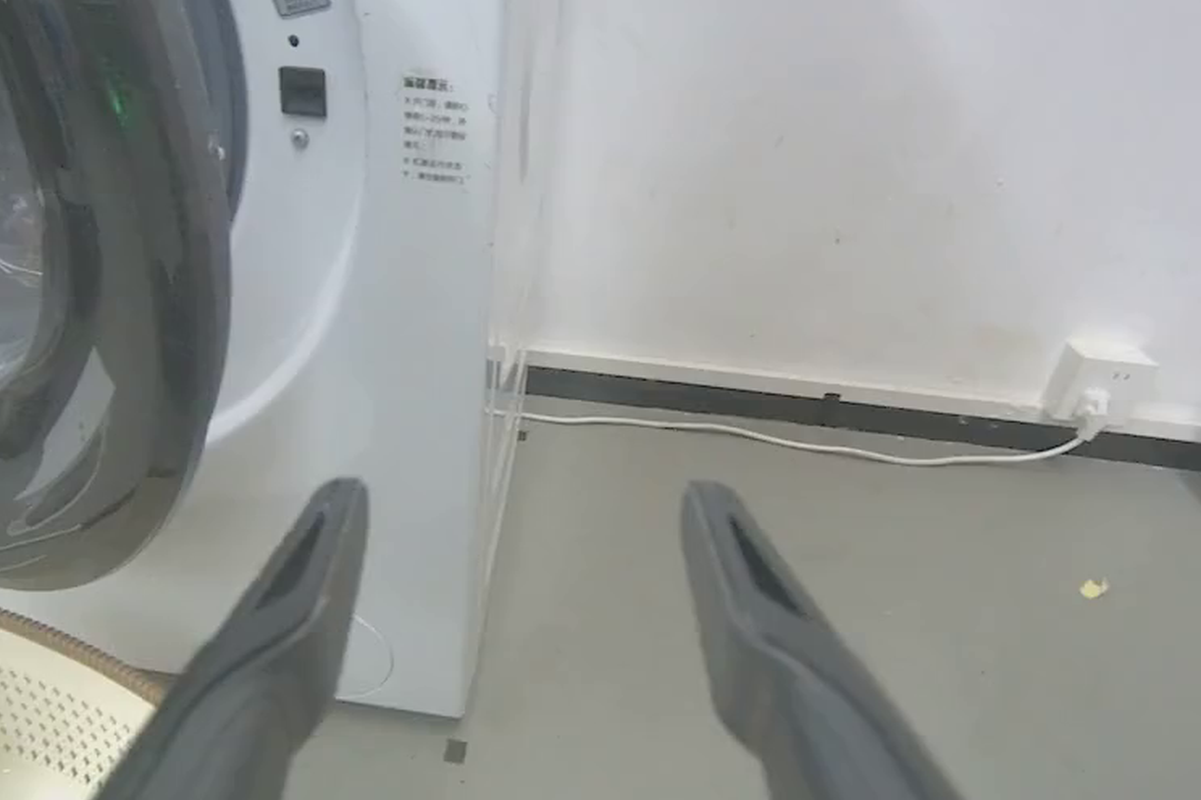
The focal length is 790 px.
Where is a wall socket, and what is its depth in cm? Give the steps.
Pixel: (1109, 365)
Opposite edges: (1053, 375), (1150, 392)
Span in the image = √((1150 − 1053)² + (392 − 375)²) = 98 px
True span ≈ 11.8 cm
Depth = focal length × true span / span in the image = 790 × 11.8 / 98 = 95.1 cm
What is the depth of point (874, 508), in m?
0.922
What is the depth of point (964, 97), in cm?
80.2
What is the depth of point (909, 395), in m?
0.990
